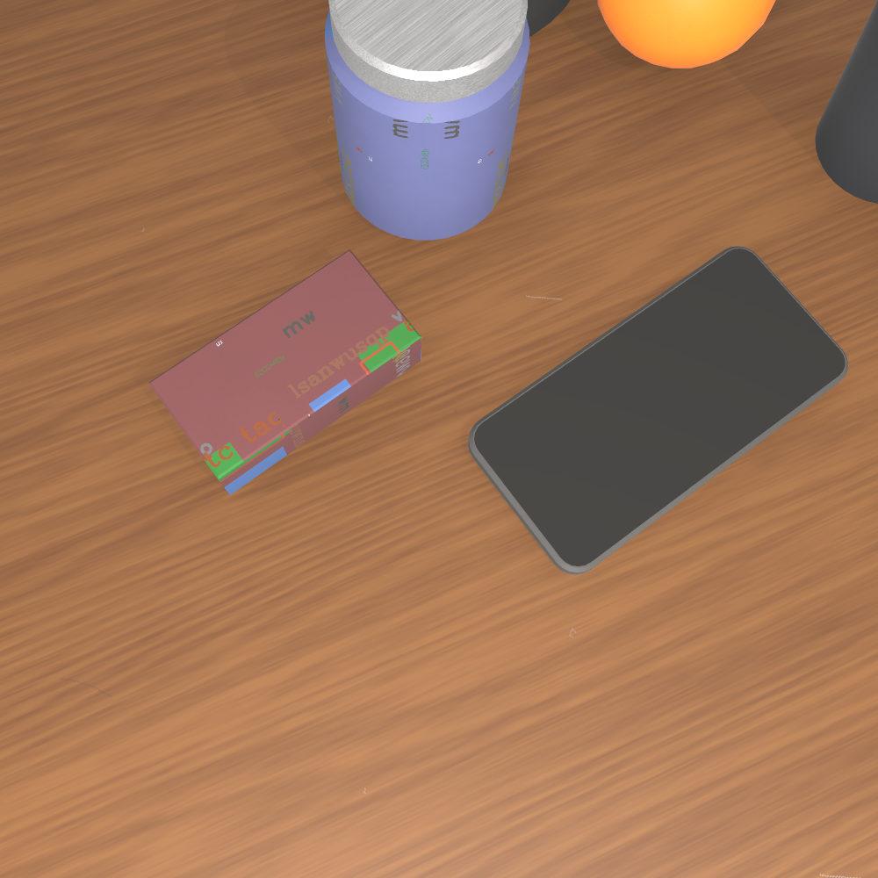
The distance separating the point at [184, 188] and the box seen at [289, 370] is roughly 109mm.
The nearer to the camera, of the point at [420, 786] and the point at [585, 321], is the point at [420, 786].
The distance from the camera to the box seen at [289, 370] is 357mm.
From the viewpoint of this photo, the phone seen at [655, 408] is 376mm away.
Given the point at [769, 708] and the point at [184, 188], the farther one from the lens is the point at [184, 188].
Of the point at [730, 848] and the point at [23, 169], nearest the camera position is the point at [730, 848].
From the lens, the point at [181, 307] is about 391mm away.
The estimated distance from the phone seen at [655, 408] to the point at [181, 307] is 195mm.
